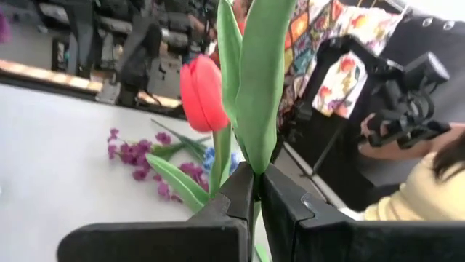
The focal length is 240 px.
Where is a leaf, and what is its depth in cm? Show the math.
Location: (192, 193)
Edges: (170, 185), (182, 172)
Size in the image = sqrt((182 - 170)^2 + (185 - 172)^2) = 18 px
Actual size: about 1.3 cm
Depth = focal length * actual size / size in the image = 240 * 1.3 / 18 = 17.3 cm
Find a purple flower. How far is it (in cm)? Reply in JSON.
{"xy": [163, 138], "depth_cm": 64.6}
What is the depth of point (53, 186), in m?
0.401
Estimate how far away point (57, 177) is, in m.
0.419
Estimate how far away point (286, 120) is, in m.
0.971
